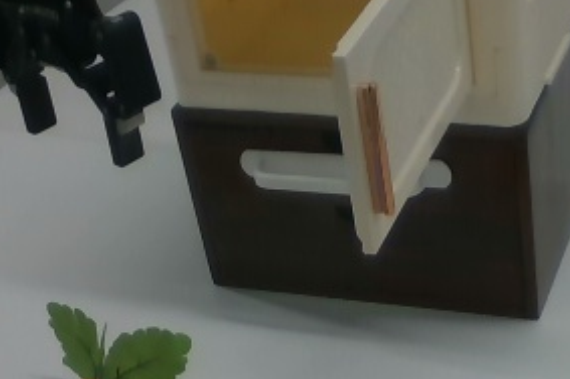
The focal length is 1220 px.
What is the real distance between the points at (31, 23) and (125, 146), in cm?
9.9
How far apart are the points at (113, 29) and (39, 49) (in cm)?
8.0
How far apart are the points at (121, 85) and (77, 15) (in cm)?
5.2
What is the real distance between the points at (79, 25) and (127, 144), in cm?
8.2
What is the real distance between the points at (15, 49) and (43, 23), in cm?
3.8
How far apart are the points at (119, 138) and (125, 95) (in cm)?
4.5
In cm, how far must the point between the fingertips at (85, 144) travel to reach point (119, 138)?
5.4
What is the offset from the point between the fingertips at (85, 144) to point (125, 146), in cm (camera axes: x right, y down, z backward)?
3.6, 0.4, 4.3
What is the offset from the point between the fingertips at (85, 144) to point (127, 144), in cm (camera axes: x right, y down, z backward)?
3.8, 0.3, 4.5
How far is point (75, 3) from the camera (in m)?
0.751
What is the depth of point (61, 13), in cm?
75.9
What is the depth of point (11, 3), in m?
0.744
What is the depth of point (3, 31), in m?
0.829
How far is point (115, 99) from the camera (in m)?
0.765
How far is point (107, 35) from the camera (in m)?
0.738
